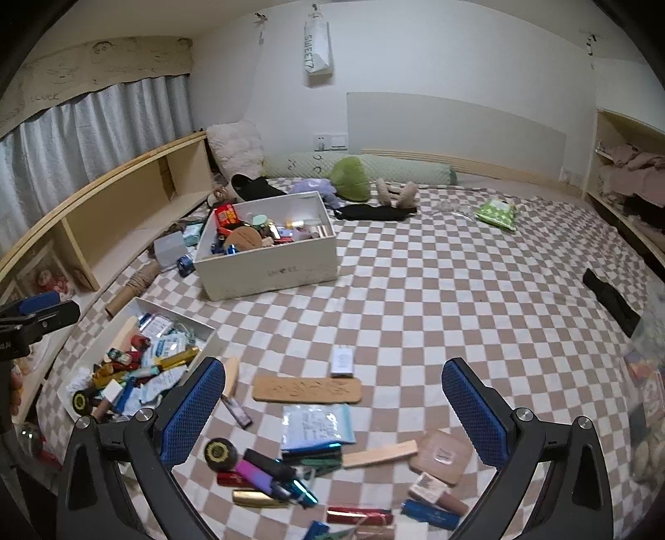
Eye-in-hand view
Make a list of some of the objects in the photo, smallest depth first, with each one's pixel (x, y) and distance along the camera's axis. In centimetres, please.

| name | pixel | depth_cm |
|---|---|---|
| wooden board | [407, 449] | 26.8 |
| white plastic packet | [314, 426] | 31.3 |
| wooden board | [304, 390] | 36.4 |
| wooden board | [231, 364] | 39.3 |
| white storage box | [209, 343] | 39.8 |
| white storage box | [288, 265] | 52.9 |
| black sock | [360, 212] | 79.1 |
| green pillow | [350, 181] | 83.8 |

